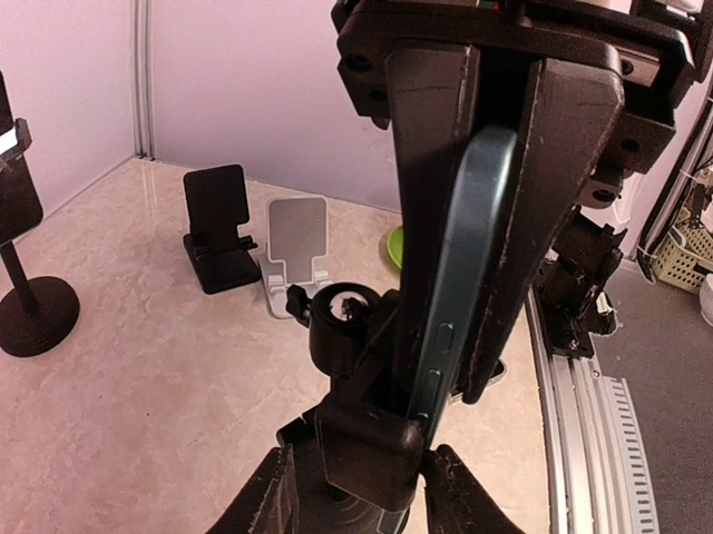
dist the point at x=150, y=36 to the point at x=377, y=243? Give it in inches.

~22.6in

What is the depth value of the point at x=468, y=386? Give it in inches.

~3.2in

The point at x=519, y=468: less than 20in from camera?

yes

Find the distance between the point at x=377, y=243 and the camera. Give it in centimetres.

~54.8cm

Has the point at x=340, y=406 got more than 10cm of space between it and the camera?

no

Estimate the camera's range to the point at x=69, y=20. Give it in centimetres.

~40.0cm

